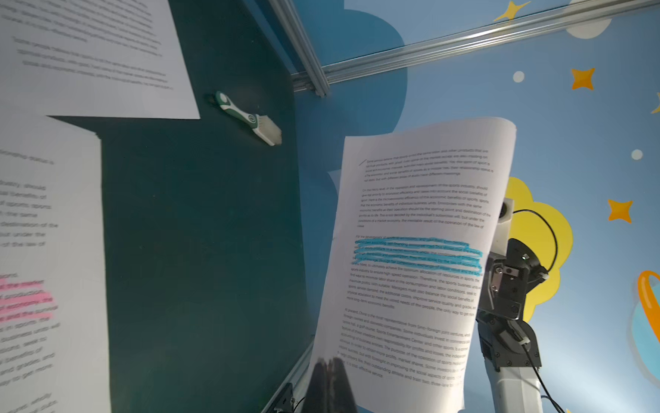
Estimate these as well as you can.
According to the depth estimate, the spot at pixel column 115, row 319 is 216 mm from the camera.
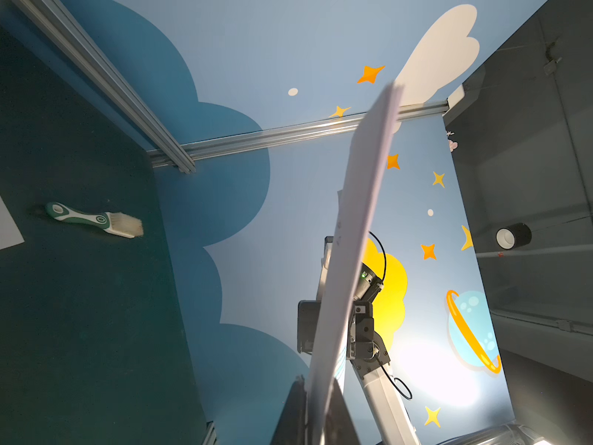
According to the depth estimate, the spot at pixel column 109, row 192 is 492 mm from the camera.
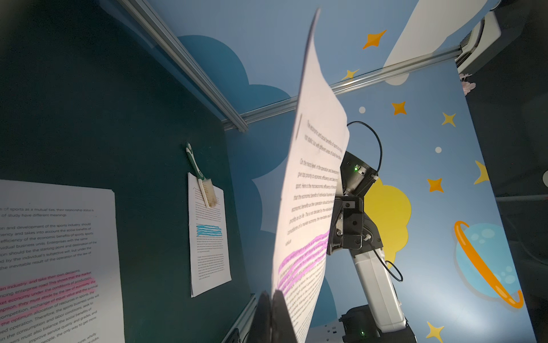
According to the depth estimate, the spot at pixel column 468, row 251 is 666 mm from the camera.
